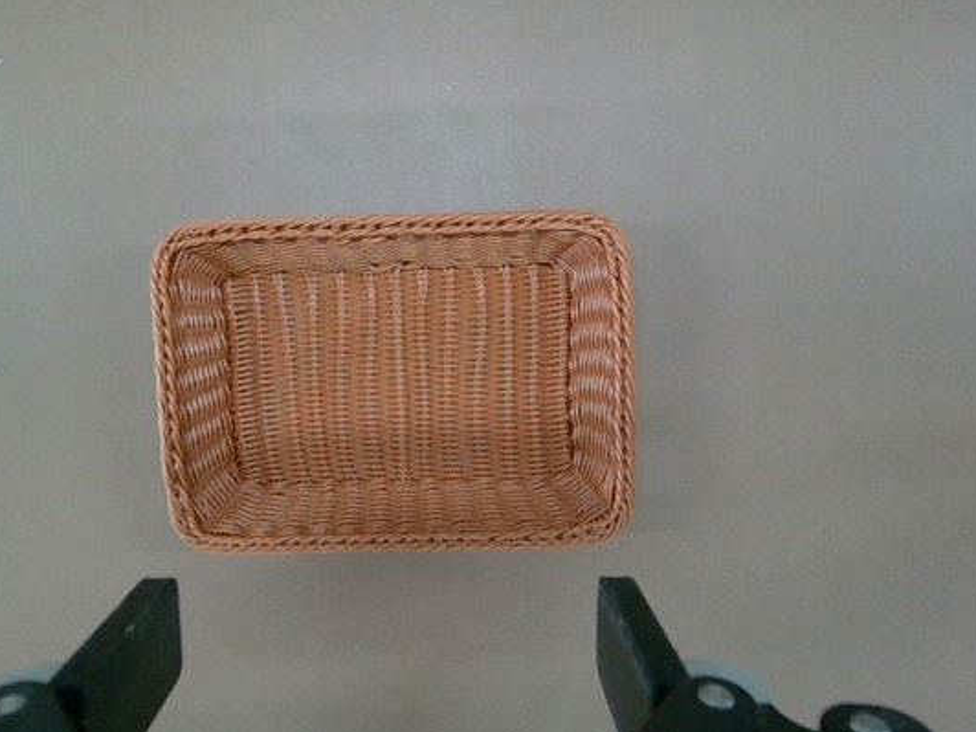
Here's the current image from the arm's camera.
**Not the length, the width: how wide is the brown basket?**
Approx. 9.4 in

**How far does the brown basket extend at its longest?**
Approx. 13.3 in

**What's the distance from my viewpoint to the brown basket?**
Approx. 22.4 in

